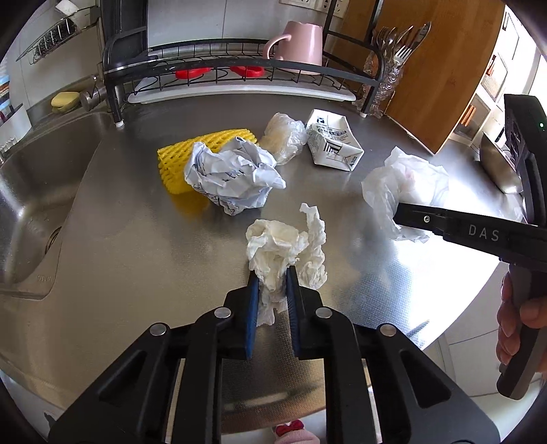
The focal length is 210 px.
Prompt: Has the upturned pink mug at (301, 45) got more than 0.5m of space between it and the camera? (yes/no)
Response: No

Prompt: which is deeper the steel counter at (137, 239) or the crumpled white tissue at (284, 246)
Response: I think the steel counter.

